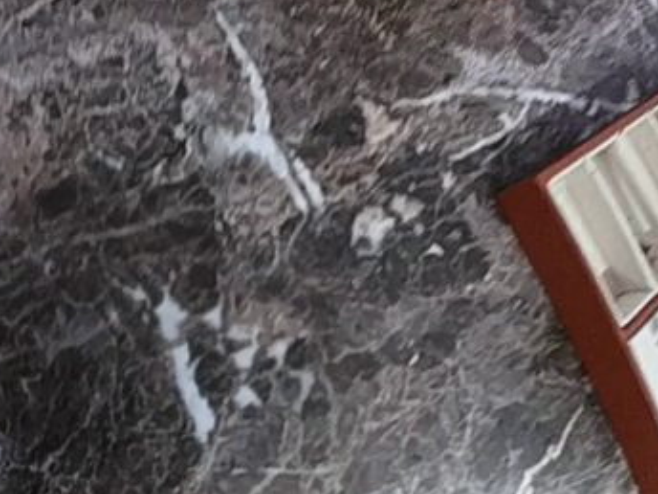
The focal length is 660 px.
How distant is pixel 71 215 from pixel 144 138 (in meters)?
0.030

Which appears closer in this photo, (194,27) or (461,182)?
(194,27)

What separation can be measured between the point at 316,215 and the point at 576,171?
3.63 inches

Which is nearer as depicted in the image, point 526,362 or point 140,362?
point 140,362

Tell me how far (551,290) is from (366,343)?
0.238ft

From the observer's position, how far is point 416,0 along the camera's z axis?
23.2 centimetres

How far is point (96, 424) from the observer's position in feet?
0.510

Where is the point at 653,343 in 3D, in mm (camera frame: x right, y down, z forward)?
(112, 30, 207)

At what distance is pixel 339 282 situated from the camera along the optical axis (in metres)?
0.191

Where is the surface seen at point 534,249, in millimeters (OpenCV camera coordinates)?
(70, 0, 216)

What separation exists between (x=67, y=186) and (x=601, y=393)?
0.187 metres

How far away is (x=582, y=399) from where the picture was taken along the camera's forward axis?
217 millimetres

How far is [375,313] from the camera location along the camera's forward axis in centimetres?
19.4

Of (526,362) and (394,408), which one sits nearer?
(394,408)

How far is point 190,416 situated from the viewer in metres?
0.165

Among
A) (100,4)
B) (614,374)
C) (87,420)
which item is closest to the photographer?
(87,420)

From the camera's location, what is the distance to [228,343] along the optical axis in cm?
17.4

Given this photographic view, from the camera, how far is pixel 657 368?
20.5cm

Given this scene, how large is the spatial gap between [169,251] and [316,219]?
0.147 feet

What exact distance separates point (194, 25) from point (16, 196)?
3.00 inches

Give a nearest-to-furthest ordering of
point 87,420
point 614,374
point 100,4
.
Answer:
point 87,420 → point 100,4 → point 614,374

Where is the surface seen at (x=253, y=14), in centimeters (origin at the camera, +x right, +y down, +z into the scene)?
(-2.3, -7.5, 20.3)

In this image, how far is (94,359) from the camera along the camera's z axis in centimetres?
16.0
